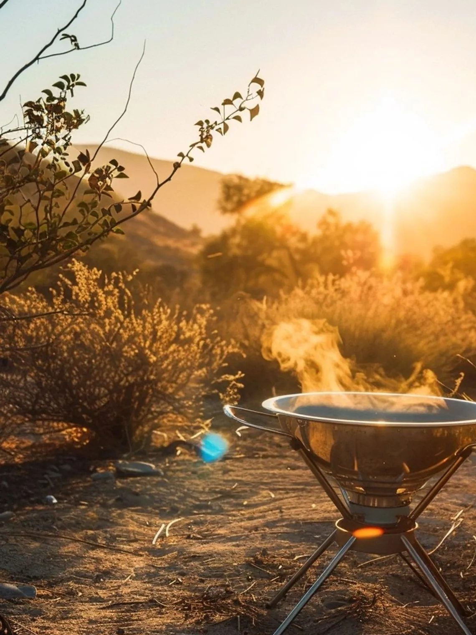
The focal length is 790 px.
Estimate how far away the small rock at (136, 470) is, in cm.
598.2
